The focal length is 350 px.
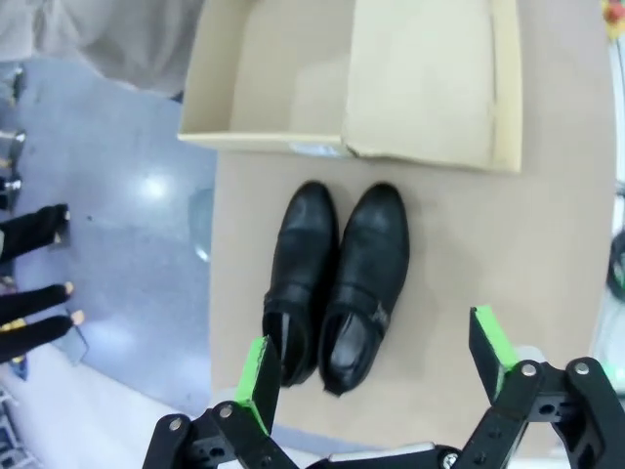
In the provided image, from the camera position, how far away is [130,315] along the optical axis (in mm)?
1807

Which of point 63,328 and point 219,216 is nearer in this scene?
point 219,216

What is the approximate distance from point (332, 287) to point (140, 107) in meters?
1.759

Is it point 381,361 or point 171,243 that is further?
point 171,243

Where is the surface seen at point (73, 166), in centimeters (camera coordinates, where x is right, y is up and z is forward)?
(-154.3, 47.2, 188.3)

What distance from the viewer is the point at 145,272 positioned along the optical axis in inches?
68.25

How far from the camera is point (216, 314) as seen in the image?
556 millimetres

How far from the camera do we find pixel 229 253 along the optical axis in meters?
0.539

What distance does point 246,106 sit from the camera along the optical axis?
508 millimetres

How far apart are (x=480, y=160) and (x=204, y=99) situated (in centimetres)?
37.2

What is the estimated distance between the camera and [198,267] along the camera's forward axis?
1619 mm

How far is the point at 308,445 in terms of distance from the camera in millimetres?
1615

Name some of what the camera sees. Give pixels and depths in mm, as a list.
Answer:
- box [391,79]: 356 mm
- shoes [337,283]: 415 mm

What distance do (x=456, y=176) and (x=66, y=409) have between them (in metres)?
3.234

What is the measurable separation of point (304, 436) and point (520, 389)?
1.812 metres

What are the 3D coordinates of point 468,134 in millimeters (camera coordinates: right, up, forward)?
(188, 129, 393)

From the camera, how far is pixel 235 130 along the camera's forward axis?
20.23 inches

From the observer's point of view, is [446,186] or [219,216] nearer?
[446,186]
